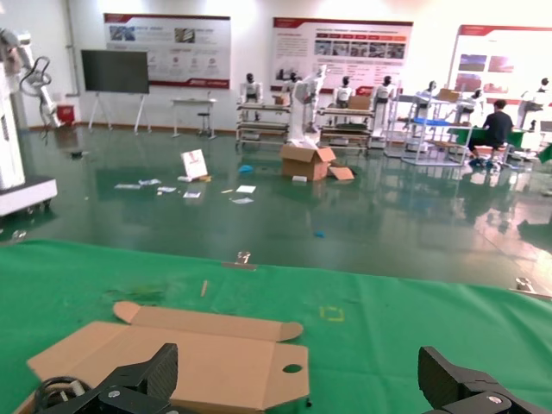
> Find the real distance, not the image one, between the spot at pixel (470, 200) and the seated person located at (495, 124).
2.10 m
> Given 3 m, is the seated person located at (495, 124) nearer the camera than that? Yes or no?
no
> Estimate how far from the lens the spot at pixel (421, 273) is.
2.41 m
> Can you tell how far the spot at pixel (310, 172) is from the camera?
4.19 m
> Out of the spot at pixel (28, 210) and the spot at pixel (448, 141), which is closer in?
the spot at pixel (28, 210)
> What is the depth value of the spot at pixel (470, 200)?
4.23 m
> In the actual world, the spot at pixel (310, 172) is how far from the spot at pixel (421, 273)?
2.10 m
